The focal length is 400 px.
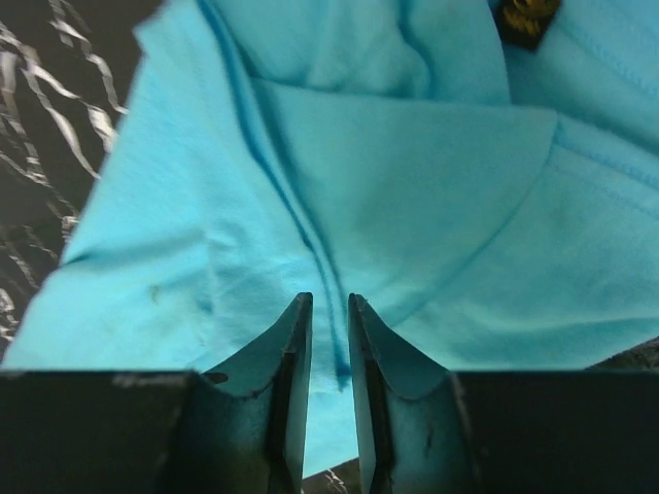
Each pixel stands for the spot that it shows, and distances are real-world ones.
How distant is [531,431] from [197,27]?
0.16 metres

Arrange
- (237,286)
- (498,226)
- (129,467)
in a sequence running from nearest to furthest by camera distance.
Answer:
1. (129,467)
2. (498,226)
3. (237,286)

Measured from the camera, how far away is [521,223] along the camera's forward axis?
0.14m

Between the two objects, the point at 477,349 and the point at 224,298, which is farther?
the point at 224,298

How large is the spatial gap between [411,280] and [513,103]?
0.235ft

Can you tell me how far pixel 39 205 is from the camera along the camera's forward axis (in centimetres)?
24.7

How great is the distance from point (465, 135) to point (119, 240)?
17.7cm

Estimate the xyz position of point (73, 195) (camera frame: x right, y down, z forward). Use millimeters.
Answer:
(-150, -32, 229)

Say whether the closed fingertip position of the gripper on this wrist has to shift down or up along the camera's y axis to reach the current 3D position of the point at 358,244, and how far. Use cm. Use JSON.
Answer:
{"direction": "up", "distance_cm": 2.2}

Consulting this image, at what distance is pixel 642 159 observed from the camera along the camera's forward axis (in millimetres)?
116

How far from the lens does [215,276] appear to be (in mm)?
187

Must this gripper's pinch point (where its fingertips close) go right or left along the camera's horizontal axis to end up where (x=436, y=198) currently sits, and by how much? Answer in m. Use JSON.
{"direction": "right", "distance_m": 0.038}

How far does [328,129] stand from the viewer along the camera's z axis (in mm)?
144

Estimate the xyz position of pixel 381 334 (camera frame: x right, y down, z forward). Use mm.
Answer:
(12, 21, 102)

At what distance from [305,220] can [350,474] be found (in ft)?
0.56

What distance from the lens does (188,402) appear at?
0.03 m

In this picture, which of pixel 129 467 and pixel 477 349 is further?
pixel 477 349

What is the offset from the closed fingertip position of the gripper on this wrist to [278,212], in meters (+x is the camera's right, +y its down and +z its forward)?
(-0.021, -0.035, 0.016)

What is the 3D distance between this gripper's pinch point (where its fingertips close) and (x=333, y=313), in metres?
0.03

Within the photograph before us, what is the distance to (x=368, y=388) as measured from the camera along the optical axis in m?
0.07

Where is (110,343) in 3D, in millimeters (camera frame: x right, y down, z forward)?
(-153, 63, 274)

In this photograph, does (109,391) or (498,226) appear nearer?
(109,391)

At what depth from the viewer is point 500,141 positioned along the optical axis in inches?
4.94

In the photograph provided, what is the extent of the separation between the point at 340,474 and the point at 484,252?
178mm

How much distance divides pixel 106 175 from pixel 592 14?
0.672 feet

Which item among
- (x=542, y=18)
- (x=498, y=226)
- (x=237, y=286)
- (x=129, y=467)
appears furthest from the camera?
(x=237, y=286)

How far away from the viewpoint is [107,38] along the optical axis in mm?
175
